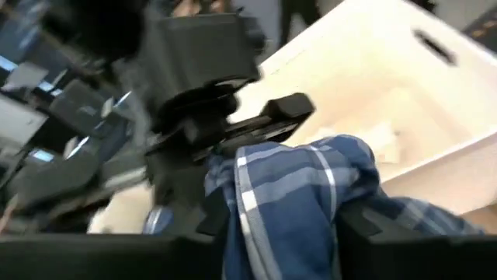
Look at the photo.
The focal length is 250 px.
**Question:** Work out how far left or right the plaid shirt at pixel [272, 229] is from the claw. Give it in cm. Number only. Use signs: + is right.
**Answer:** -0.4

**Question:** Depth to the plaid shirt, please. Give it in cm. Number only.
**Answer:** 7.3

